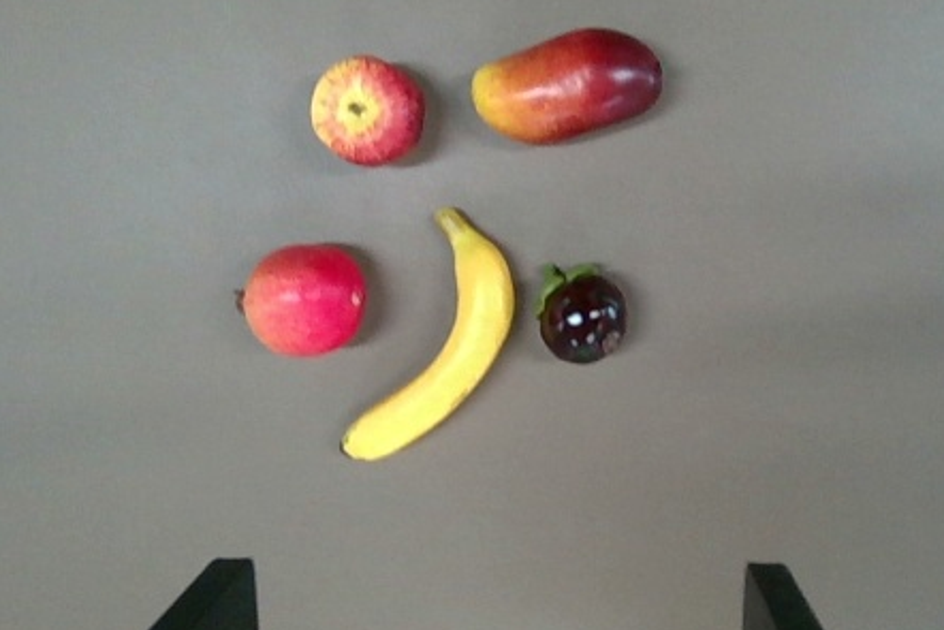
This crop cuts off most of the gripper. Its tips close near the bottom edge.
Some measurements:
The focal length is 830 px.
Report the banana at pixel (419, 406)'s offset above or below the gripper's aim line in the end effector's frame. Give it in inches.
Shift 2.0 inches down.

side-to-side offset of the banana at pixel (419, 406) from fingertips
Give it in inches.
3.2 inches left, roughly.

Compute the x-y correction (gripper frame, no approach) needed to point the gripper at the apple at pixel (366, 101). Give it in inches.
Move 4.1 inches left and 5.9 inches up.

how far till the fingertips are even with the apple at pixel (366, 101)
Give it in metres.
Estimated 0.362 metres.

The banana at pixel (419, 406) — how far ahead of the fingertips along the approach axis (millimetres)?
Something like 403 millimetres.

